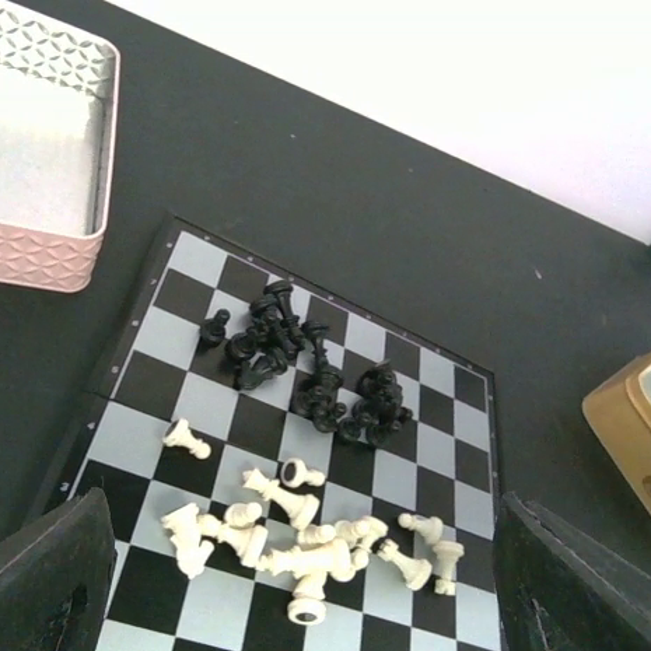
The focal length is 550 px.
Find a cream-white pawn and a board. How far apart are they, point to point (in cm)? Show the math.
Cream-white pawn: pixel (416, 570), depth ≈ 29.6 cm
Board: pixel (217, 622), depth ≈ 24.9 cm
Gap in the image plane ≈ 10.1 cm
Depth gap = 29.6 - 24.9 = 4.7 cm
Distance = √(gap in the image plane² + depth gap²) = √(10.1² + 4.7²) = 11.1 cm
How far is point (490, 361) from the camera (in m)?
0.47
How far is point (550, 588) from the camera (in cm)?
8.0
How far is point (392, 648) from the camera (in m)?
0.28
